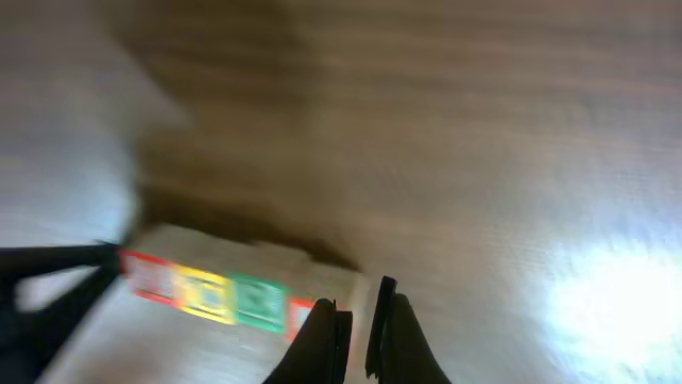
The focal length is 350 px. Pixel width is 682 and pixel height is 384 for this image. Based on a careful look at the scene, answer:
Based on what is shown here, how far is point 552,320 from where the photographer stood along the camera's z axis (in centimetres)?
16.0

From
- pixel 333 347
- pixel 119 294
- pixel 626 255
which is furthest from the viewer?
pixel 119 294

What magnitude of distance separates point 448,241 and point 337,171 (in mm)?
61

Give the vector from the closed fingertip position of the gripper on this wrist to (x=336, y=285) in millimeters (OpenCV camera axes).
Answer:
(-1, 12, 77)

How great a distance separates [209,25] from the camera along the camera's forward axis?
157 millimetres

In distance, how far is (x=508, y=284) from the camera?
16.0cm

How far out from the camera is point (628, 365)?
6.21 inches

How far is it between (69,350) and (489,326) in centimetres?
33.0

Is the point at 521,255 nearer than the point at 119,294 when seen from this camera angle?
Yes

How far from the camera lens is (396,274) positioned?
175mm

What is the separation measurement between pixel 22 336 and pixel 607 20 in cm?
27.8

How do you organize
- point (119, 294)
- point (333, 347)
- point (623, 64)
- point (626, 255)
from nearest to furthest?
point (333, 347) → point (623, 64) → point (626, 255) → point (119, 294)

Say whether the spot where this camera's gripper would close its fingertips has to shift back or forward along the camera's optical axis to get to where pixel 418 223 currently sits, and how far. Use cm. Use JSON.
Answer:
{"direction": "forward", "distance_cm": 6.7}

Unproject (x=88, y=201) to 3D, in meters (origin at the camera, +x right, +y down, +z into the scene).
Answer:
(-0.159, 0.006, 0.219)

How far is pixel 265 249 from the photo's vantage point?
0.620 ft

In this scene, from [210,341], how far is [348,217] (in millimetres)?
143

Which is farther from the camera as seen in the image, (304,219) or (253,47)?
(304,219)

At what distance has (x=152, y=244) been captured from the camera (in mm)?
187

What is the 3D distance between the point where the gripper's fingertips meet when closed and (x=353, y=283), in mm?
82

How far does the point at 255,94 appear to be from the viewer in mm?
162

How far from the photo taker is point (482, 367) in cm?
18.0

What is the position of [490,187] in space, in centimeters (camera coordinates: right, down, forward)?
(6.5, -0.2, 14.7)

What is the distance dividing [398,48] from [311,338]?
0.379ft

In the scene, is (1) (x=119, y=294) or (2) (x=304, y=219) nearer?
(2) (x=304, y=219)

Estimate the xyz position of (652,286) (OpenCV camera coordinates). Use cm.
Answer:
(13.1, 4.0, 14.3)

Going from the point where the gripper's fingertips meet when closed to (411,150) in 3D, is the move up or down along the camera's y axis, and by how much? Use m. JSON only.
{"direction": "up", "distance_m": 0.052}

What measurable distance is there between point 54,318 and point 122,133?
105 millimetres
